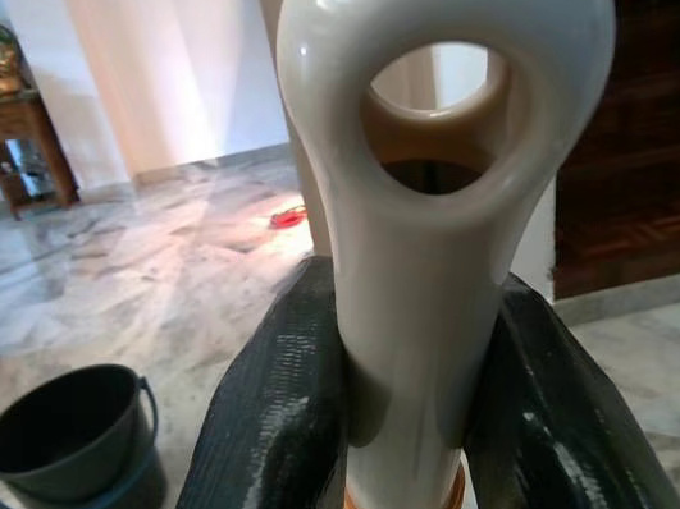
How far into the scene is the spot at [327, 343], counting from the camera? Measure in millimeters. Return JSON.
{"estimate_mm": 65}

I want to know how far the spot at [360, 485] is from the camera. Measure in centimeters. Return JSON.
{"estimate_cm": 8.9}

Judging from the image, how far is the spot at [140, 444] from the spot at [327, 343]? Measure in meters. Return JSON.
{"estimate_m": 1.023}

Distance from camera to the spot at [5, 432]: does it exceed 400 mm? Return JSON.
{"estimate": true}

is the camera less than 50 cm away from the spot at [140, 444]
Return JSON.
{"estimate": false}

